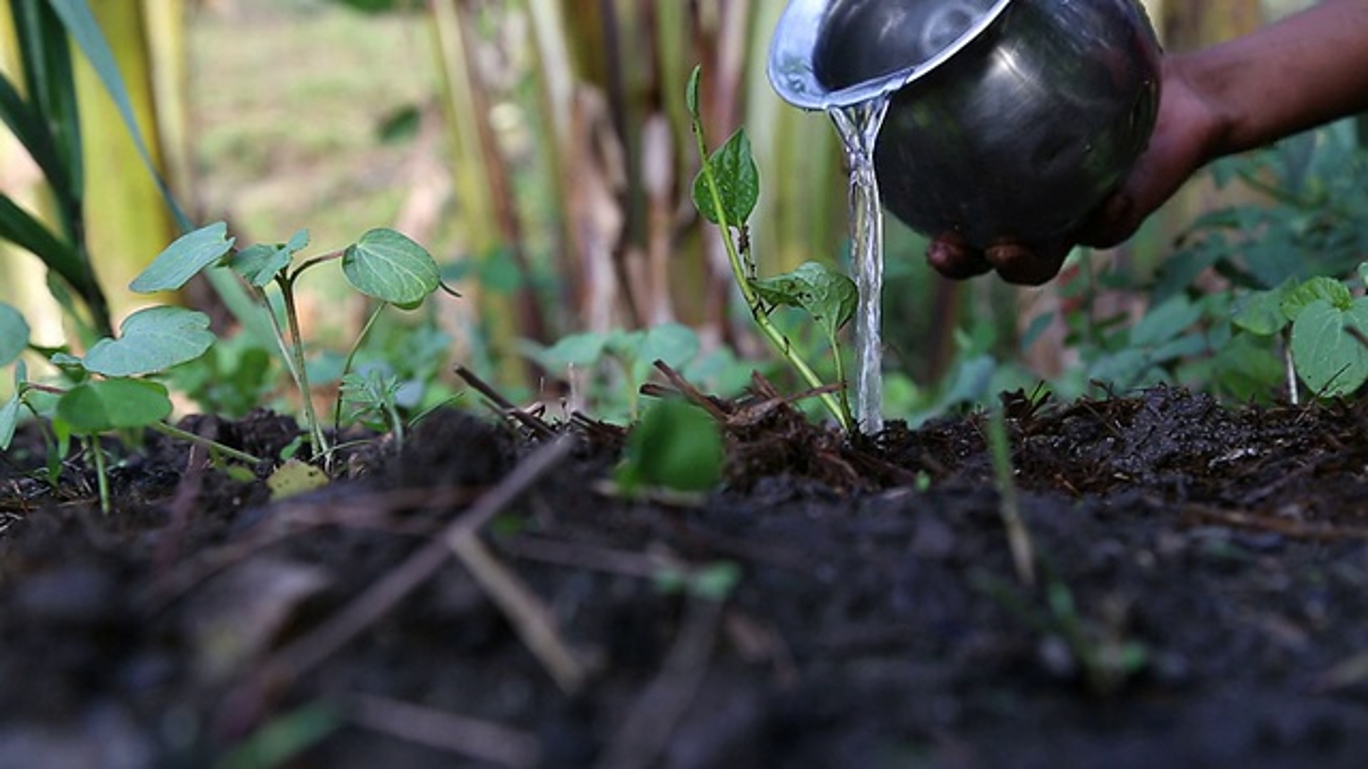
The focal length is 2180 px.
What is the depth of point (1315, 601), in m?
0.715
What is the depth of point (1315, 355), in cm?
93.5
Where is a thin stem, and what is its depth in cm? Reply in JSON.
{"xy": [753, 295], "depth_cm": 93.2}
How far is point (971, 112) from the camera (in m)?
0.997
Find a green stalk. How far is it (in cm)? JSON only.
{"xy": [302, 368], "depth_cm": 93.3}
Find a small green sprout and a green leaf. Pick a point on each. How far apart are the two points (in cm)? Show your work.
Small green sprout: at (764, 295), depth ≈ 93.3 cm
Green leaf: at (152, 342), depth ≈ 88.6 cm
Gap across the image ≈ 25.1 cm
Depth gap = 93.3 - 88.6 = 4.7 cm
Distance = √(gap across the image² + depth gap²) = √(25.1² + 4.7²) = 25.5 cm
